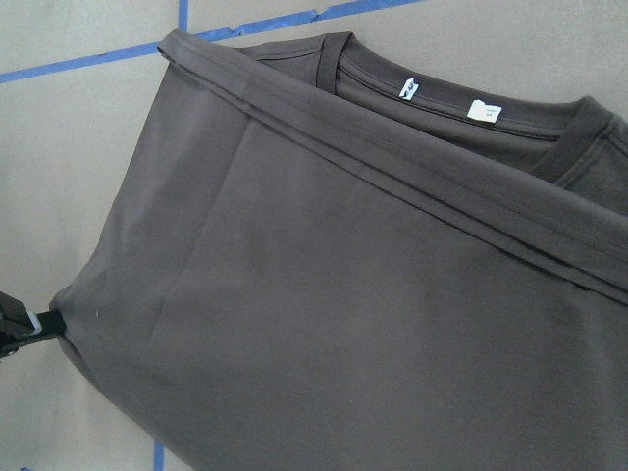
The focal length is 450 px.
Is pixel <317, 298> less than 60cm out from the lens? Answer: Yes.
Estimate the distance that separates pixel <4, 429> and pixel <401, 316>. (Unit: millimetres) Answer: Around 397mm.
